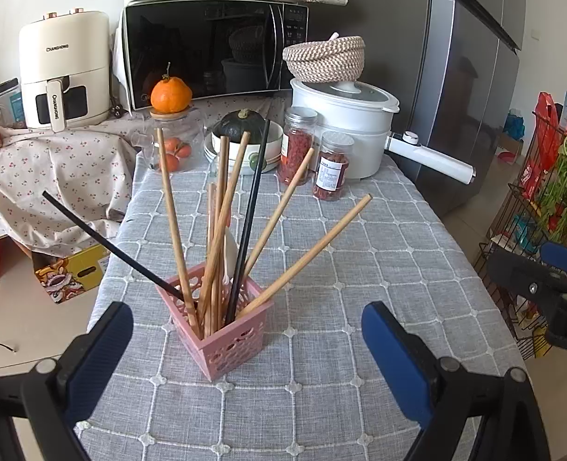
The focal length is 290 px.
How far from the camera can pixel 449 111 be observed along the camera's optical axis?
0.613 meters

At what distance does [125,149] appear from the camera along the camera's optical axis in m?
0.557

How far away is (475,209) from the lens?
1181mm

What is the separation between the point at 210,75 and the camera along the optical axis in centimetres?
56.8

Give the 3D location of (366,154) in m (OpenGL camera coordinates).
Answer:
(0.168, 0.149, -0.542)

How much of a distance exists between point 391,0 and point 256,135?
1.757 feet

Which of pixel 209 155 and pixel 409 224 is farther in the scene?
pixel 209 155

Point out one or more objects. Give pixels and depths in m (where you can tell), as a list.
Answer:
- grey checked tablecloth [305, 422]: 0.239 m
- bowl [272, 151]
- pink lattice basket [226, 342]: 0.225 m
- microwave [212, 54]: 0.537 m
- white pot [345, 124]: 0.492 m
- air fryer [63, 68]: 0.398 m

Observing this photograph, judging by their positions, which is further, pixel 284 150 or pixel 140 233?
pixel 284 150

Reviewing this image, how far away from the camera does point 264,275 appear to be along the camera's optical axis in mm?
383

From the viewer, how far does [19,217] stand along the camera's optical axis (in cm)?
45.7

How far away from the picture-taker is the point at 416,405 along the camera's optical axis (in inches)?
2.66

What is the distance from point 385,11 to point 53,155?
0.890 metres

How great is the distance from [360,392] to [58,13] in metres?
0.962

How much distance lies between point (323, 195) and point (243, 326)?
13.71 inches

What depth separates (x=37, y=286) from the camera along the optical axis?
1.991ft

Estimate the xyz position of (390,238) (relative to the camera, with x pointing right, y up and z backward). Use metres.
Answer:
(0.184, -0.014, -0.469)

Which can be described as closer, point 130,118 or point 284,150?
point 284,150
